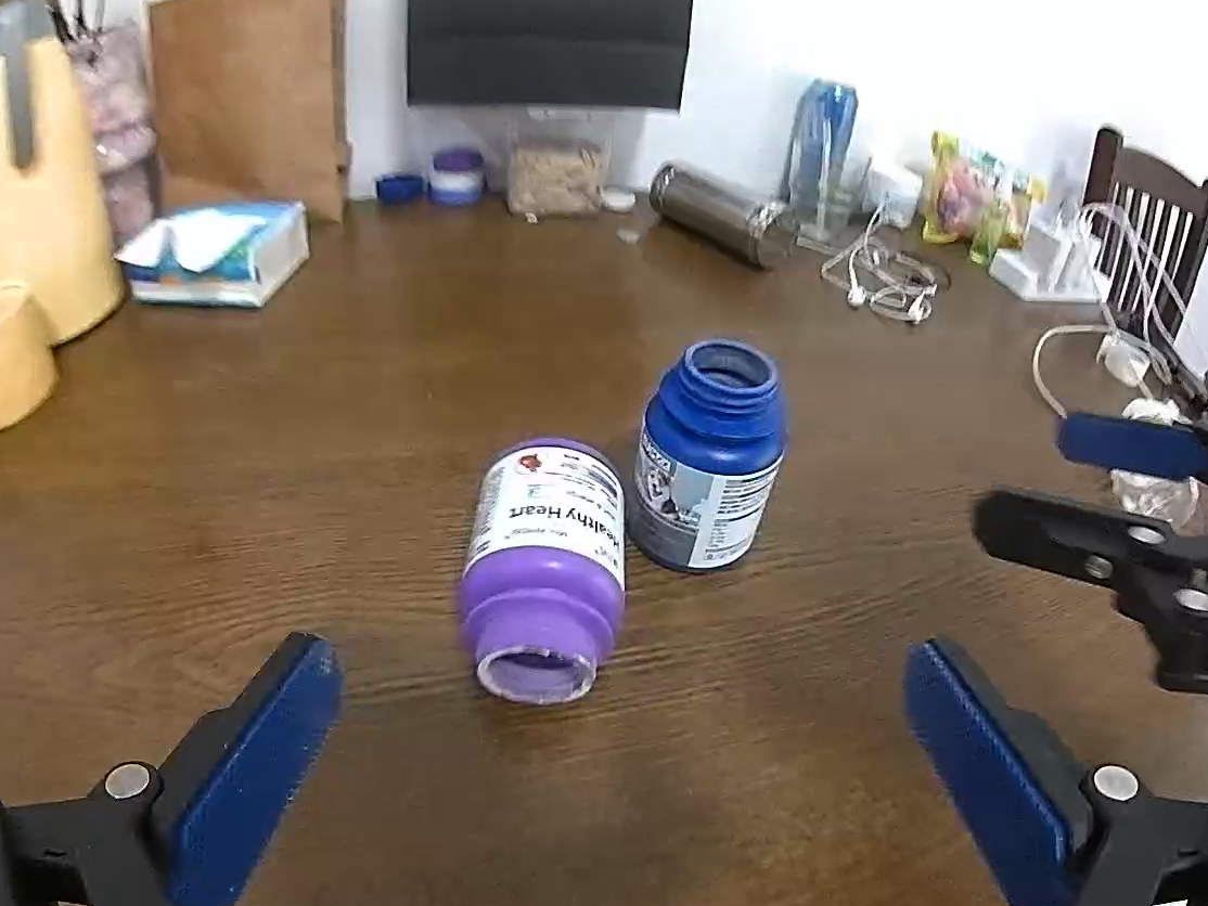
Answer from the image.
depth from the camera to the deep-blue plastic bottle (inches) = 11.0
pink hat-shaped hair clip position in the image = not visible
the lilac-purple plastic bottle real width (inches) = 2.2
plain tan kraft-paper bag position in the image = <252, 88>
